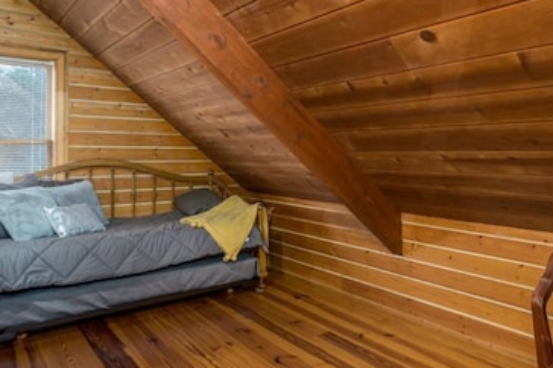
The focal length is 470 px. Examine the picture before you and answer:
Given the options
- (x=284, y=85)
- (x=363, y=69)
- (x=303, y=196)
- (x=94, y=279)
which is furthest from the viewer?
(x=303, y=196)

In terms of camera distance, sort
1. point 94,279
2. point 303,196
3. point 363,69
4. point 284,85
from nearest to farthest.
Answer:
point 363,69 → point 284,85 → point 94,279 → point 303,196

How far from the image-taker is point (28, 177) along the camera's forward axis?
3829 mm

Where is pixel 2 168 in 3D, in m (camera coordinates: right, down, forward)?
(-2.00, -0.13, 3.90)

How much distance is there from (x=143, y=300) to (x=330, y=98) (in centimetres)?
193

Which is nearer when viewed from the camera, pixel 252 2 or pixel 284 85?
pixel 252 2

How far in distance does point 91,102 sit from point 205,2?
7.32 feet

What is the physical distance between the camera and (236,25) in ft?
7.38

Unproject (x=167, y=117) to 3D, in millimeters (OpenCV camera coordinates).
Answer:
(-913, -583, 4272)

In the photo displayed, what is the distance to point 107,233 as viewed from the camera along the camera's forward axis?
3.29 metres

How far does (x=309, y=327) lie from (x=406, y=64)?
187 centimetres

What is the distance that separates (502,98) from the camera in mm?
1619

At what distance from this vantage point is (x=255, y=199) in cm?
454

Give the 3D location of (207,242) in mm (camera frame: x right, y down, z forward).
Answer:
(-473, 412, 3553)

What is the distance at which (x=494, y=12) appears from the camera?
52.9 inches

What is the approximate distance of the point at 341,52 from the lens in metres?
1.97

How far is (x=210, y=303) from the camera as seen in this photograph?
3591 mm

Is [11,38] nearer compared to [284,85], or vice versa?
[284,85]

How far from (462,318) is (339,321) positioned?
802 millimetres

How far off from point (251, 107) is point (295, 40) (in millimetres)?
443

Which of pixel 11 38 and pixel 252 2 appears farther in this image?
pixel 11 38

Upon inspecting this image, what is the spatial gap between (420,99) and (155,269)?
7.36 ft

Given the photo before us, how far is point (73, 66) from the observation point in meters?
4.01
